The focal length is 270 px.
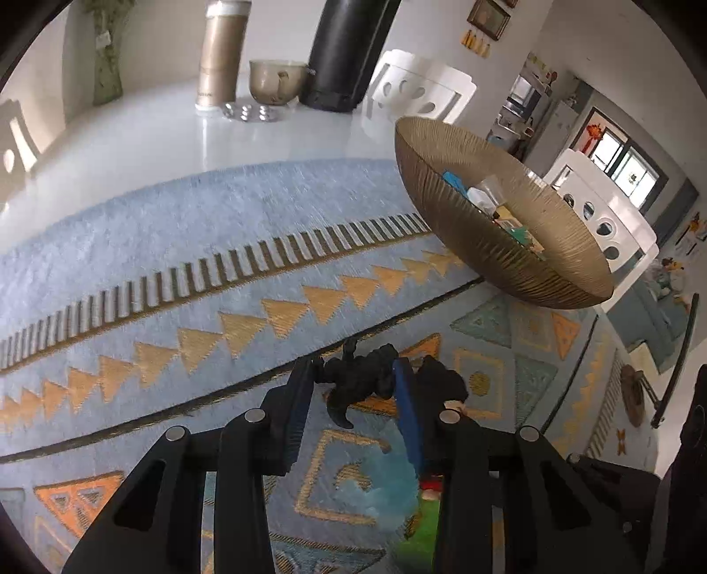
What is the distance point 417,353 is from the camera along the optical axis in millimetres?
156

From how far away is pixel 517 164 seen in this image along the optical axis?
0.922ft

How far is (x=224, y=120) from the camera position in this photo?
0.293 metres

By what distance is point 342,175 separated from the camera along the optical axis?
0.836ft

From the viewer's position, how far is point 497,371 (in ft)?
0.536

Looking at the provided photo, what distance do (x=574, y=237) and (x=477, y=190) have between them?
0.142 m

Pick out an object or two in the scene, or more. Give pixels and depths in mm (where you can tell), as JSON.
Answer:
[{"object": "beige cup", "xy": [276, 82], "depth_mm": 319}, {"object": "small black figurine", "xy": [358, 380], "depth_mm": 120}, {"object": "tall gold tumbler", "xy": [220, 53]}, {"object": "white table", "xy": [155, 133], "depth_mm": 242}, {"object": "blue patterned mat", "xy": [177, 274], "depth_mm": 142}, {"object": "green glass vase", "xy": [107, 66]}]

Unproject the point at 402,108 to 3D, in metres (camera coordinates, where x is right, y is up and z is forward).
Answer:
(0.144, 0.517, 0.615)

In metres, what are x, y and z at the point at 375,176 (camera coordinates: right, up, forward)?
(0.027, 0.128, 0.273)

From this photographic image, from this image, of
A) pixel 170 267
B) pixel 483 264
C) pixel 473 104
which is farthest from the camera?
pixel 473 104

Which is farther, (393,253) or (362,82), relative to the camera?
(362,82)

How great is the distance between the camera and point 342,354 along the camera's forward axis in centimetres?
13.9

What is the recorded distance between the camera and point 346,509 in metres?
0.095

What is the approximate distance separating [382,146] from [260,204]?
0.229 m

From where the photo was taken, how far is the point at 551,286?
135 mm

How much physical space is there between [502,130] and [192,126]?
4310 millimetres

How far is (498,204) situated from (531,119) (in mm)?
4904

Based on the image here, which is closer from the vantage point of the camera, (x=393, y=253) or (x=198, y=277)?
(x=198, y=277)
